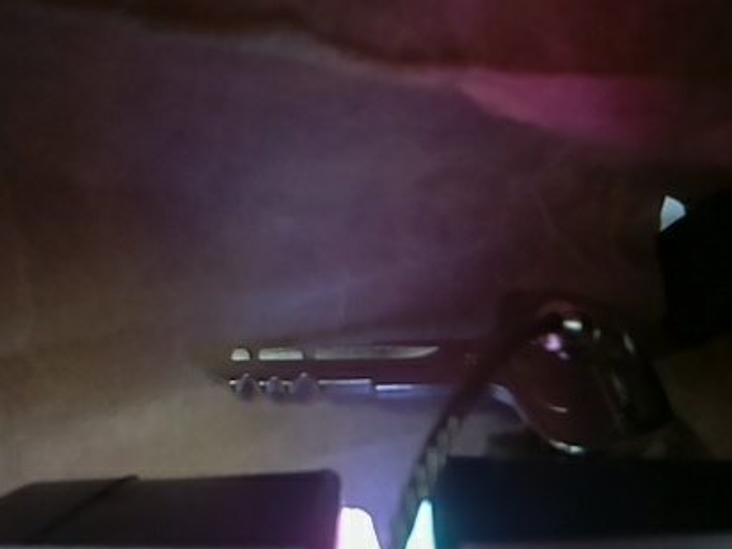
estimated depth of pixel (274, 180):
69 mm
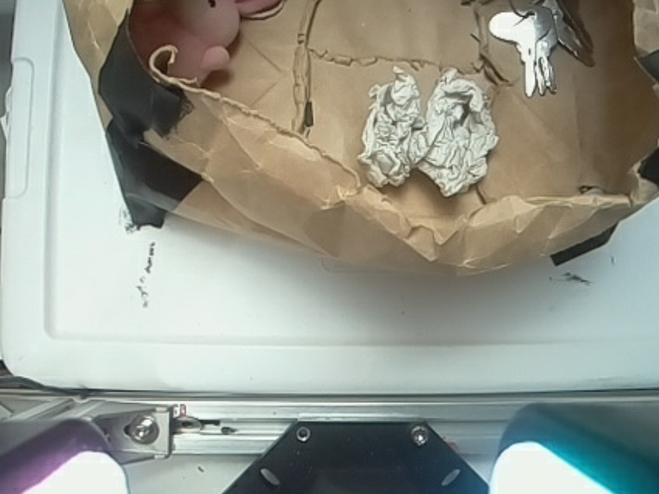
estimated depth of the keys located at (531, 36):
298 mm
